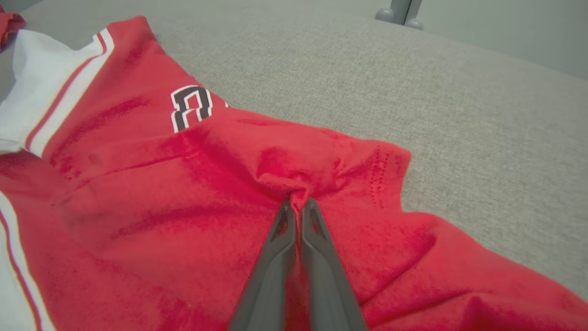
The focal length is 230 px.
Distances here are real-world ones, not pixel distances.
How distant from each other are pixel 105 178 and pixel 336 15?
267mm

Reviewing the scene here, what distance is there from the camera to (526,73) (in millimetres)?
191

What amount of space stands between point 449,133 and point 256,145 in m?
0.13

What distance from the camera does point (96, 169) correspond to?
0.409 feet

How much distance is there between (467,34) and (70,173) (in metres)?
0.62

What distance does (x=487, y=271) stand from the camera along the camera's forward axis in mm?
95

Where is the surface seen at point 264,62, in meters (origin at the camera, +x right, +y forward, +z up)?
(-0.025, 0.195, 0.105)

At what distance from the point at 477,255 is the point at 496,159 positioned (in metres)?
0.08

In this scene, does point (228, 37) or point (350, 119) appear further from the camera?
point (228, 37)

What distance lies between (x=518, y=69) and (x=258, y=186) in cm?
25.8

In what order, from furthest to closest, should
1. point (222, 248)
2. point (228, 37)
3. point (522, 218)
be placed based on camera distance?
1. point (228, 37)
2. point (522, 218)
3. point (222, 248)

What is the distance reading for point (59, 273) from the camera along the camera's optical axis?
10.9cm

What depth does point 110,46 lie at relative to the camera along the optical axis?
183 mm

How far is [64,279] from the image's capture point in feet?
0.35

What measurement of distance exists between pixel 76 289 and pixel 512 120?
287 mm

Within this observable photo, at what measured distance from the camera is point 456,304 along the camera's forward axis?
0.09 metres

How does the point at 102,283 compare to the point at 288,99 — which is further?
the point at 288,99

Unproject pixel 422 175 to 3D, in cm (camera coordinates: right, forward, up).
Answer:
(7.9, 13.7, 0.5)

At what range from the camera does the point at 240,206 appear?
11.0 cm

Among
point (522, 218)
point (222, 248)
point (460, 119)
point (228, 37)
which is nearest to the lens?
point (222, 248)

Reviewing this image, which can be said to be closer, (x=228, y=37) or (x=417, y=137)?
(x=417, y=137)

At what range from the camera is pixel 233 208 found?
0.361ft

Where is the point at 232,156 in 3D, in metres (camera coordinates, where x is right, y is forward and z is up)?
(-0.030, 0.110, 0.013)
